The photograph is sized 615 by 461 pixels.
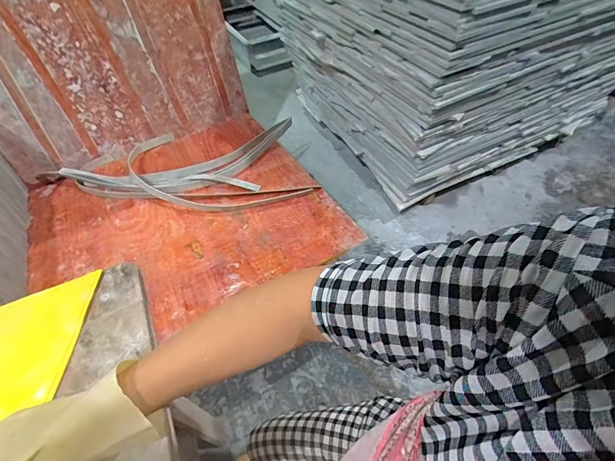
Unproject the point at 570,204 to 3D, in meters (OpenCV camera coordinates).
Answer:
(1.230, -0.123, 1.577)

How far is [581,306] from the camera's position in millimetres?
155

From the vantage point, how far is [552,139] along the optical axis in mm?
1683

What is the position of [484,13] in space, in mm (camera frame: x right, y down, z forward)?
(448, -550, 855)

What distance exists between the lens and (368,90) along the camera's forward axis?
4.219 feet

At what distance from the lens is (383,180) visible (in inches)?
57.82

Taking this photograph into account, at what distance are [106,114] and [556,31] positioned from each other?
1666 millimetres

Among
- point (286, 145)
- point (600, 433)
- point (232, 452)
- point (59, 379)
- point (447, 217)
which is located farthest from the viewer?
point (286, 145)

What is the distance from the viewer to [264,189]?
51.38 inches

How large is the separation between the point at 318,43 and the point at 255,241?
0.88 m

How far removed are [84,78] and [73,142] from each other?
0.27 m

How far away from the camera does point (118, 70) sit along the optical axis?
1.33 meters

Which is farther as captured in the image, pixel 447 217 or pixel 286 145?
pixel 286 145

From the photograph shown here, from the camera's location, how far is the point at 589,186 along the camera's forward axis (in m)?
1.59

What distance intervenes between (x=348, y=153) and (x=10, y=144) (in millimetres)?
1408

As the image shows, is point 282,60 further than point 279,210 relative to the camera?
Yes

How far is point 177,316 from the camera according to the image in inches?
38.32

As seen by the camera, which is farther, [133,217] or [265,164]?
[265,164]

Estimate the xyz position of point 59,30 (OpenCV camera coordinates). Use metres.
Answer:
(-0.876, -0.707, 1.193)

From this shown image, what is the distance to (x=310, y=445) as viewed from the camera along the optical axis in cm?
53.7

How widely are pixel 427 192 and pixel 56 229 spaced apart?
149.2 centimetres

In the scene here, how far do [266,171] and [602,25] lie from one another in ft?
4.31

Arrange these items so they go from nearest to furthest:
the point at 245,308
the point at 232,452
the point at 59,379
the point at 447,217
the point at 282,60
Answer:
the point at 245,308 → the point at 59,379 → the point at 232,452 → the point at 447,217 → the point at 282,60
